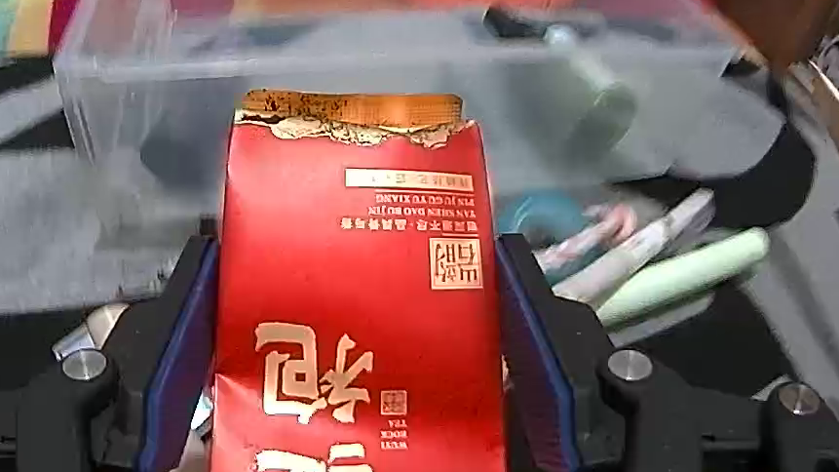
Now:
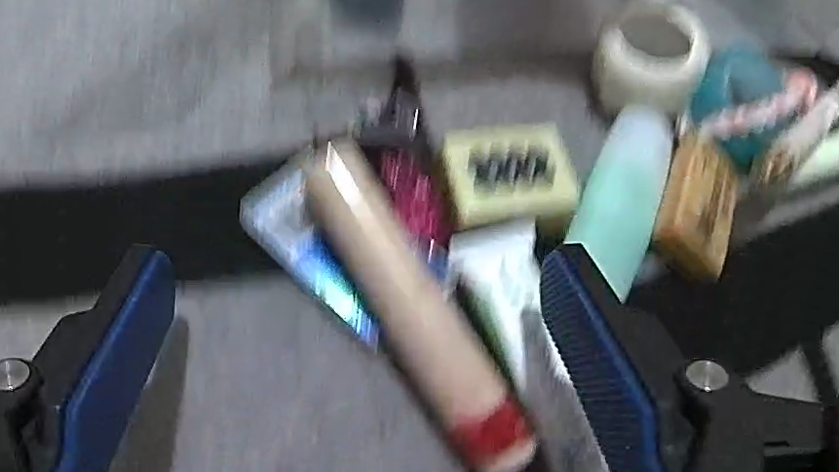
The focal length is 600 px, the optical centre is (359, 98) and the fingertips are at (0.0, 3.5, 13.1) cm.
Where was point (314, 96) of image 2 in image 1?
[130, 255]
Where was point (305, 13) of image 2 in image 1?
[116, 189]
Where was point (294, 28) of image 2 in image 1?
[111, 200]
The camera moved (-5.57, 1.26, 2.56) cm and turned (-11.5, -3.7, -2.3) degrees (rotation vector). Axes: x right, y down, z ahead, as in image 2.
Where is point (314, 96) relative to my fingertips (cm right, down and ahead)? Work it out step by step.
In image 1: (130, 255)
Lens distortion: too large to triangulate
Estimated depth ~ 18.1 cm
Right of the camera = (x - centre x) * depth / focal length = (314 - 359) * 18.1 / 600 = -1.4 cm
Down from the camera = (y - centre y) * depth / focal length = (96 - 98) * 18.1 / 600 = -0.1 cm
From the fingertips = (right, down, depth) - fingertips = (-1.4, -0.1, 18.1) - (0.0, 3.5, 13.1) = (-1.4, -3.6, 5.0) cm
Would closing now pinch that exact spot? no
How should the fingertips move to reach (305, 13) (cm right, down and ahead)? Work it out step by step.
In image 1: (116, 189)
Lens distortion: too large to triangulate
Estimated depth ~ 17.4 cm
Right of the camera = (x - centre x) * depth / focal length = (305 - 359) * 17.4 / 600 = -1.6 cm
Down from the camera = (y - centre y) * depth / focal length = (13 - 98) * 17.4 / 600 = -2.5 cm
From the fingertips = (right, down, depth) - fingertips = (-1.6, -2.5, 17.4) - (0.0, 3.5, 13.1) = (-1.6, -6.0, 4.3) cm
Would closing now pinch that exact spot? no
